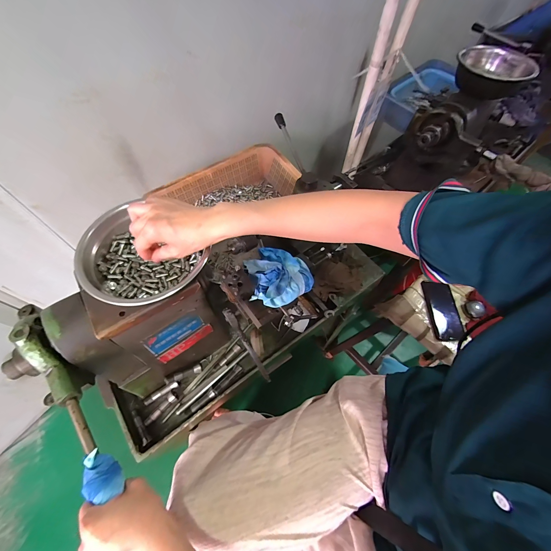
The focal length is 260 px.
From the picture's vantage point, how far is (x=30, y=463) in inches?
42.95

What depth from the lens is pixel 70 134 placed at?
585mm

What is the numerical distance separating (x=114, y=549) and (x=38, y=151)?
0.729 m

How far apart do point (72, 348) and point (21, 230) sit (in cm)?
49.9

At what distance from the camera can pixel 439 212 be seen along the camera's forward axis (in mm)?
252

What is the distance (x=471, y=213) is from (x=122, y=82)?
720 millimetres

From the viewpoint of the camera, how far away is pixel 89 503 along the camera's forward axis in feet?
0.946

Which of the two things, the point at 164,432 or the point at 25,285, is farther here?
the point at 25,285

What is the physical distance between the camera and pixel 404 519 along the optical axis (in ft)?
0.995

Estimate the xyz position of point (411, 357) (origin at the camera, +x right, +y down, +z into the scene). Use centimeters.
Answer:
(67.6, 40.5, 128.1)

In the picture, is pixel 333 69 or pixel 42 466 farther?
pixel 42 466

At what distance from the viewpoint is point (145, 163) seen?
0.715m

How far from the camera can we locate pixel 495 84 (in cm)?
61.4

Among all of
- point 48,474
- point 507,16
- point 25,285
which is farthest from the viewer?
point 507,16

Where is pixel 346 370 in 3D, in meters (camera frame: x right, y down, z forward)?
(0.334, 0.451, 1.219)

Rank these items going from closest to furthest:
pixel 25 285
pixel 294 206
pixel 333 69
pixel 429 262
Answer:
pixel 429 262 → pixel 294 206 → pixel 25 285 → pixel 333 69

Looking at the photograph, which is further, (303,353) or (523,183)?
(303,353)

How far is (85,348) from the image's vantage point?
369 millimetres

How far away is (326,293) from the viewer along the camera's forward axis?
25.62 inches

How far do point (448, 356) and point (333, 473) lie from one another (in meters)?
0.443

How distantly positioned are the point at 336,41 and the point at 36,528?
7.219ft

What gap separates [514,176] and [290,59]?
0.846 meters

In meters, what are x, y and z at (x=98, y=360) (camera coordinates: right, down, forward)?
(-0.268, 0.128, 0.390)
